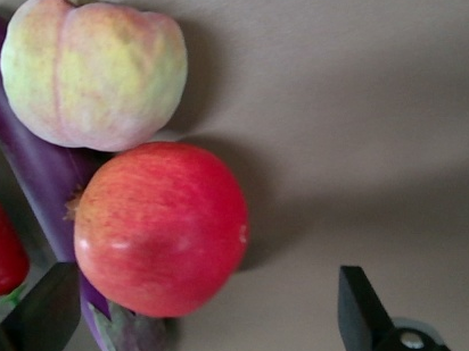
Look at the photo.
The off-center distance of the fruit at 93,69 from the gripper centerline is 46 millimetres to the left.
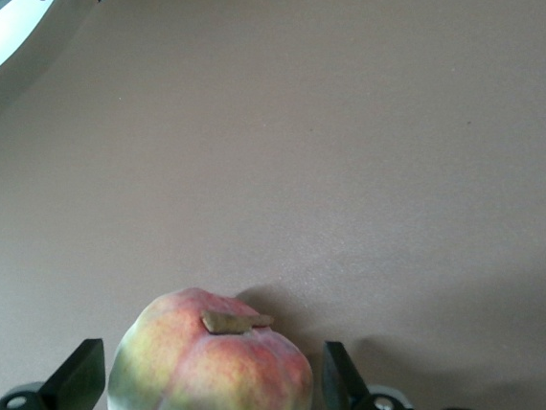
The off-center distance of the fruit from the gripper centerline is 7 millimetres to the left.
